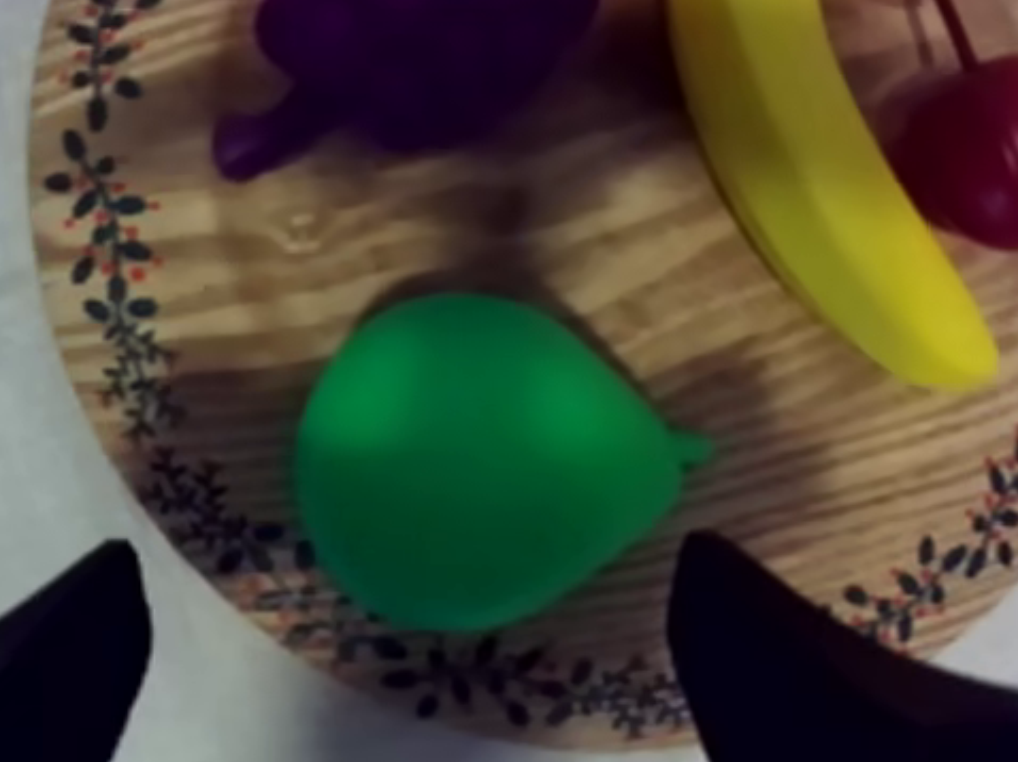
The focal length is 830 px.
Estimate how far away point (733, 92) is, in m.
0.15
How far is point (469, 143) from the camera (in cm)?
18.0
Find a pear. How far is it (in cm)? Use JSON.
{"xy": [469, 458], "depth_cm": 13.9}
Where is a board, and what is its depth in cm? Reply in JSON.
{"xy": [216, 256], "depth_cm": 18.2}
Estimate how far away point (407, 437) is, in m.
0.14
